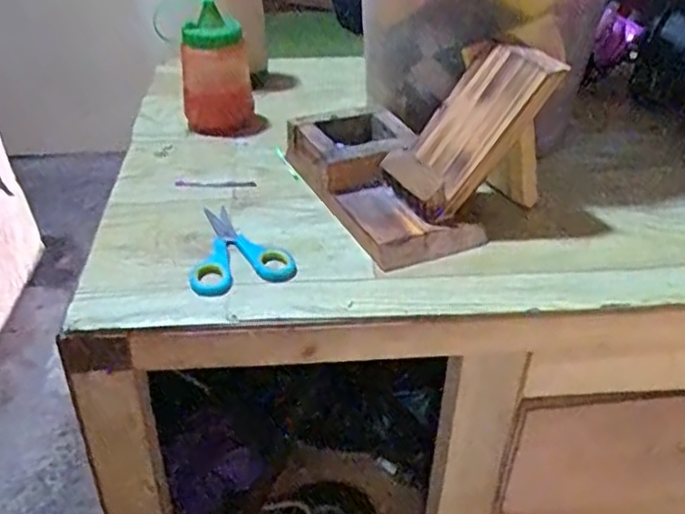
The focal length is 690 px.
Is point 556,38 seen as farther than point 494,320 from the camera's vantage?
Yes

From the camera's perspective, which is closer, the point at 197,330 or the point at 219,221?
the point at 197,330

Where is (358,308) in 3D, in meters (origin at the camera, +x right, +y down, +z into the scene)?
(0.012, 0.037, 0.503)

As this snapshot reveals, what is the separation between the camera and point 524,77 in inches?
21.74

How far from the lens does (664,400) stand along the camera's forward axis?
1.877ft

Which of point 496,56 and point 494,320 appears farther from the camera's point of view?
point 496,56

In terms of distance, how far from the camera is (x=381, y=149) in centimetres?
60.9

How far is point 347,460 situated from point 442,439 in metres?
0.202

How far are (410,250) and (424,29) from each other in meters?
0.234

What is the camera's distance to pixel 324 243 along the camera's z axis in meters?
0.569

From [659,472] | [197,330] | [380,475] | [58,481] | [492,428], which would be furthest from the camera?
[58,481]

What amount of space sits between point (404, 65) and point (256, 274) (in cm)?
27.9

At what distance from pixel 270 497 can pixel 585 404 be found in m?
0.340

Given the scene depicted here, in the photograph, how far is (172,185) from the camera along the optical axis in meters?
0.641

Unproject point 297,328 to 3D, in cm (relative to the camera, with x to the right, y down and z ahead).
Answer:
(-3.2, 5.1, 49.3)

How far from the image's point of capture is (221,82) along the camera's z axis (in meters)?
0.753

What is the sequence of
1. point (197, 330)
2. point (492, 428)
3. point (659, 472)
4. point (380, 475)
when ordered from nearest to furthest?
point (197, 330) < point (492, 428) < point (659, 472) < point (380, 475)

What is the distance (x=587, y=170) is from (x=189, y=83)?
16.87 inches

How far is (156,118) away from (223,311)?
14.46 inches

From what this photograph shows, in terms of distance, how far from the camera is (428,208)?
561mm

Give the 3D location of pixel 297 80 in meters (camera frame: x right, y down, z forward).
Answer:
(-0.057, -0.223, 0.880)

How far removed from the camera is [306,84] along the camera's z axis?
870 millimetres

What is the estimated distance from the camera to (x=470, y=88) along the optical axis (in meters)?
0.586
